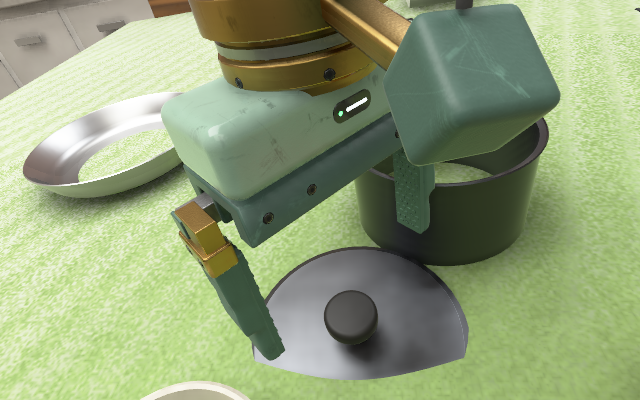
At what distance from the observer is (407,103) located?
7.8cm

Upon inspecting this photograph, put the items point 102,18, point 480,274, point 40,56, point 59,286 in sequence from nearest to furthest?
point 480,274, point 59,286, point 102,18, point 40,56

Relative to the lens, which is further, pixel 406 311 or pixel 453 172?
pixel 453 172

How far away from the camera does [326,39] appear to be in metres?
0.116

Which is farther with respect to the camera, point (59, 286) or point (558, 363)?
point (59, 286)

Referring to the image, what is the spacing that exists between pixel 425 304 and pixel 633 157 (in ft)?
0.921

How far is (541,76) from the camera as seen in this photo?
6.9 cm

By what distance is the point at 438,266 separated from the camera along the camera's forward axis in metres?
0.318

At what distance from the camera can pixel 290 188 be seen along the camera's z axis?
138 mm

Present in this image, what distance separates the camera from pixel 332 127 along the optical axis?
0.139 m

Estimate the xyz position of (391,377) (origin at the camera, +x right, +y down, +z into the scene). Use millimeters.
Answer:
(48, 119, 254)

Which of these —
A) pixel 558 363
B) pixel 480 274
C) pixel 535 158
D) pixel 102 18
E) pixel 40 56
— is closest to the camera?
pixel 558 363

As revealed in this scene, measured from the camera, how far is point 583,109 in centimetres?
46.3

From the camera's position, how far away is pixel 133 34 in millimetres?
1284

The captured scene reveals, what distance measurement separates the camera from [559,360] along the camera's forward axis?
24.4 centimetres

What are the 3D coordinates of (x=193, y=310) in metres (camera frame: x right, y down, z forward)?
(-0.109, 0.095, 0.327)

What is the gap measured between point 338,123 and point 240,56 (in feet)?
0.134

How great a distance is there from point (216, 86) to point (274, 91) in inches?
1.13

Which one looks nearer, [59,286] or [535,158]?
[535,158]

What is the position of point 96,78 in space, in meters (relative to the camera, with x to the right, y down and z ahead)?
(-0.555, -0.302, 0.942)

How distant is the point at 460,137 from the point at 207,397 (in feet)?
0.607

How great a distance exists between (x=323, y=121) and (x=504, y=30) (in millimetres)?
72

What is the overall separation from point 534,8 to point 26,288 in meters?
0.972
